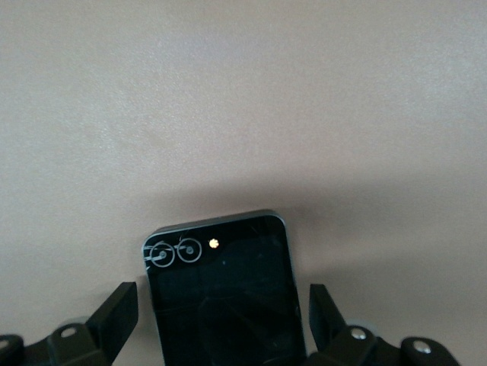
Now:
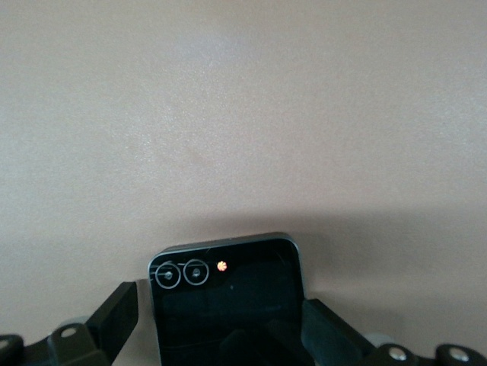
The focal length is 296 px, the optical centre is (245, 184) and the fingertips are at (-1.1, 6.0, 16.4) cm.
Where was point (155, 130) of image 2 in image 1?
[111, 116]
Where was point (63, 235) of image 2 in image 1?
[30, 230]
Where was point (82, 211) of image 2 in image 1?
[46, 205]
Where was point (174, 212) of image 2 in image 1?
[140, 195]
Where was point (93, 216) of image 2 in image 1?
[58, 208]
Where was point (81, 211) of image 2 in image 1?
[46, 205]
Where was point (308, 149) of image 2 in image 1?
[263, 121]
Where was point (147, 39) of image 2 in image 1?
[89, 22]
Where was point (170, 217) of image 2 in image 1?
[137, 201]
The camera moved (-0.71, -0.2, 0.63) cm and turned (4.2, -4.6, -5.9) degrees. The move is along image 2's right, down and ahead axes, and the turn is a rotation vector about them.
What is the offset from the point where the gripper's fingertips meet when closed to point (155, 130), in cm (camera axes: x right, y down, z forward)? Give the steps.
Match in image 1: (111, 116)
Lens distortion: small
With the camera's turn undone = (111, 116) rotated by (-4.2, 4.6, 5.9) degrees = (147, 129)
Disparity in x = 147 − 155 = -8 px, too small to triangulate
Depth by eye ≈ 15.5 cm
Right of the camera = (x − centre x) × depth / focal length = (155 − 245) × 15.5 / 296 = -4.7 cm
Down from the camera = (y − centre y) × depth / focal length = (130 − 184) × 15.5 / 296 = -2.8 cm
From the fingertips = (right, down, depth) − fingertips = (-4.7, -2.8, 15.5) − (-1.1, 6.0, 16.4) = (-3.6, -8.8, -0.9) cm
Between the fingers? no
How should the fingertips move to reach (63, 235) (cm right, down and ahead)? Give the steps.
Match in image 1: (30, 230)
Lens distortion: small
With the camera's turn undone = (30, 230) rotated by (-4.2, 4.6, 5.9) degrees = (58, 229)
Disparity in y = 229 − 235 = -6 px, too small to triangulate
Depth by eye ≈ 15.6 cm
Right of the camera = (x − centre x) × depth / focal length = (63 − 245) × 15.6 / 296 = -9.6 cm
Down from the camera = (y − centre y) × depth / focal length = (235 − 184) × 15.6 / 296 = 2.7 cm
From the fingertips = (right, down, depth) − fingertips = (-9.6, 2.7, 15.6) − (-1.1, 6.0, 16.4) = (-8.5, -3.3, -0.8) cm
Between the fingers? no
